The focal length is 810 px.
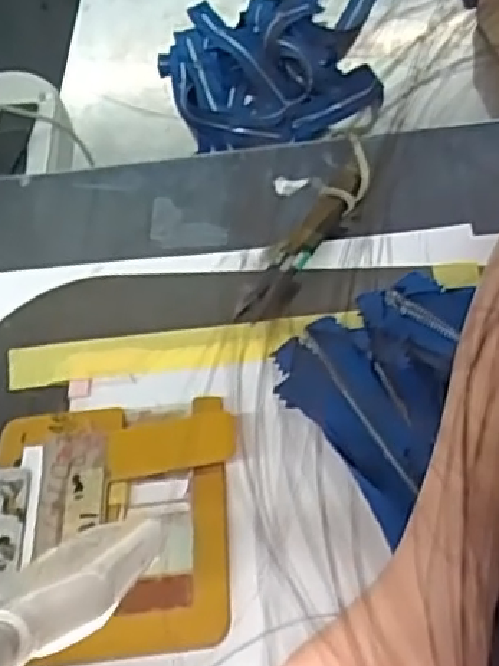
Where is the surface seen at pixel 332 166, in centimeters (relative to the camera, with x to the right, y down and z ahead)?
(5.0, -10.1, 48.1)

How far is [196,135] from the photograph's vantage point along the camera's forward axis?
2.877 feet

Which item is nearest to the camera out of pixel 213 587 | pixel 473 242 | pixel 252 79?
pixel 213 587

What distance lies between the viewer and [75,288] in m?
0.460

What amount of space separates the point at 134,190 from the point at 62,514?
0.204 metres

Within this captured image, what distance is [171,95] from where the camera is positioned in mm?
922

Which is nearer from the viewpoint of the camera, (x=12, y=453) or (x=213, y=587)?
(x=213, y=587)

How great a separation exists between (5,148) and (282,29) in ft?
1.181

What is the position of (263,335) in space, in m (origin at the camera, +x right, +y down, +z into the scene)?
(0.008, 0.001, 0.424)

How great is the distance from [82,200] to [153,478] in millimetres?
190

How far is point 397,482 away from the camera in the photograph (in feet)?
1.198

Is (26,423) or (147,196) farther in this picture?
(147,196)

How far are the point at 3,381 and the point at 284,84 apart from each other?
57.3 cm

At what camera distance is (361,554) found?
1.213 feet

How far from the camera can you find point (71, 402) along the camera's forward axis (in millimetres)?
422

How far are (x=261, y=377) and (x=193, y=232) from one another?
0.108 metres

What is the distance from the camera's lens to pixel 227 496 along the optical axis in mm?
386

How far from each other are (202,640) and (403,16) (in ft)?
2.566

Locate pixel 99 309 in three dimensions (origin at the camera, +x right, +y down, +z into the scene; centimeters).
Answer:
(-8.2, -1.3, 45.5)

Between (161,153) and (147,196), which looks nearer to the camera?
(147,196)

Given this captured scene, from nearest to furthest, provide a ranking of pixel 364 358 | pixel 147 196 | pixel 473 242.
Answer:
pixel 364 358, pixel 473 242, pixel 147 196

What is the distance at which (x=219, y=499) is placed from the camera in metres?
0.386

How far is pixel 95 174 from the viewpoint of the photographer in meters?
0.507
